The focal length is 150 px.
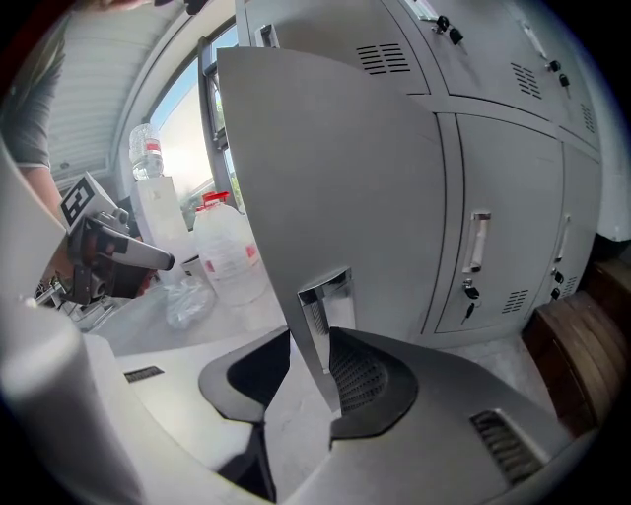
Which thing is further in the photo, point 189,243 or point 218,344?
point 189,243

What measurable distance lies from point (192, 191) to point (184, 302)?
1.378m

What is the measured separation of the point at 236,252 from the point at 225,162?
1.010m

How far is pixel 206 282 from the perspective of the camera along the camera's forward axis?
73.5 cm

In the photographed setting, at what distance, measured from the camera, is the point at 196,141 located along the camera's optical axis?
3.362ft

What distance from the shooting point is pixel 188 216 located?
1.511 meters

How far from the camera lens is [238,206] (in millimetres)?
1224

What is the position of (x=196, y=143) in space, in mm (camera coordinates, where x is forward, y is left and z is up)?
(1034, 1144, 1084)

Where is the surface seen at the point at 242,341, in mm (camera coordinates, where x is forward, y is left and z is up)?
(471, 262, -322)

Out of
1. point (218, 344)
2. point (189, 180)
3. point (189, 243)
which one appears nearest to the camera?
point (218, 344)

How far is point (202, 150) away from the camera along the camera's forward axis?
104.9cm

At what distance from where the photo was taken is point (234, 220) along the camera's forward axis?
59.5cm

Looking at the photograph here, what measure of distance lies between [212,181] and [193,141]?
525mm

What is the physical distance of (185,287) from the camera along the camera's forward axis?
2.086ft

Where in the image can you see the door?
[335, 159]

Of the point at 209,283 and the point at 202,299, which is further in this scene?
the point at 209,283

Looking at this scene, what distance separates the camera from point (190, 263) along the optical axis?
74.6cm

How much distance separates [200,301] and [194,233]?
33.2cm
